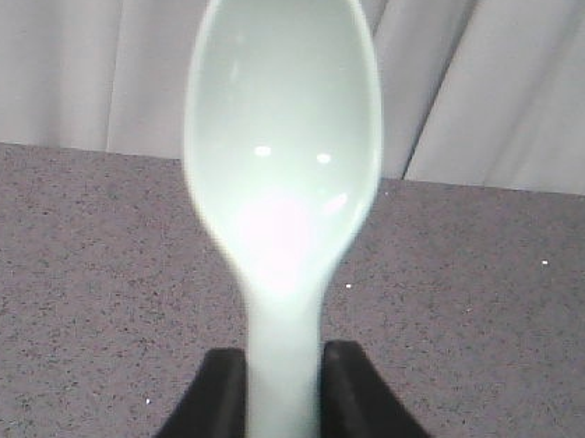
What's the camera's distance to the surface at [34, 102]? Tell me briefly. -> It's 665 mm away.
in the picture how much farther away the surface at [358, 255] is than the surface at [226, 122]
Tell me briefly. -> Approximately 531 mm.
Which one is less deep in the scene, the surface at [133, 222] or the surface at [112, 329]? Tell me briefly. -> Closer: the surface at [112, 329]
